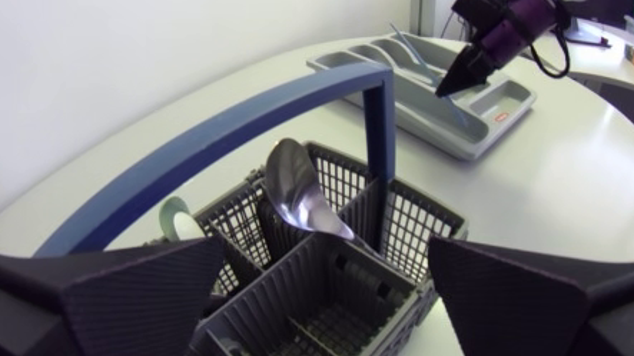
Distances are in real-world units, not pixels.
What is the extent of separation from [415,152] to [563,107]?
382mm

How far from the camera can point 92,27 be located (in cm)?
44.5

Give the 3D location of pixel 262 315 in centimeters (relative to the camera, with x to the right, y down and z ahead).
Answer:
(-3.6, 9.2, 20.0)

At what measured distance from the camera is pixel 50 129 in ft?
1.50

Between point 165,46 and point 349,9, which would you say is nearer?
point 165,46

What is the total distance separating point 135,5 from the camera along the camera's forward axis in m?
0.49

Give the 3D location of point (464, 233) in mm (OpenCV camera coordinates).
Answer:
(94, 37, 191)

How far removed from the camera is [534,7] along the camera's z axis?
267mm

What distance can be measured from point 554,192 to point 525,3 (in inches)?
9.73

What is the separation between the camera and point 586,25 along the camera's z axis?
3.495 ft

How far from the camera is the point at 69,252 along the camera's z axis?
79 millimetres

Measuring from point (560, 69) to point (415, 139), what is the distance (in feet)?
2.01

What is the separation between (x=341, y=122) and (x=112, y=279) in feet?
1.57

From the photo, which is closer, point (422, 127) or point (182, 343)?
point (182, 343)

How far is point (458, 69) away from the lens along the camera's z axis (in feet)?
1.15

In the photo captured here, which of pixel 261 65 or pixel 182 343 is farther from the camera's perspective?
pixel 261 65

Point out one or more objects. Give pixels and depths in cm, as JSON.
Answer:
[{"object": "blue handle", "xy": [374, 115], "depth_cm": 18.9}, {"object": "metal spoon", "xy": [296, 192], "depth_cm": 17.7}]

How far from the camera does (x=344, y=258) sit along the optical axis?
0.22 meters
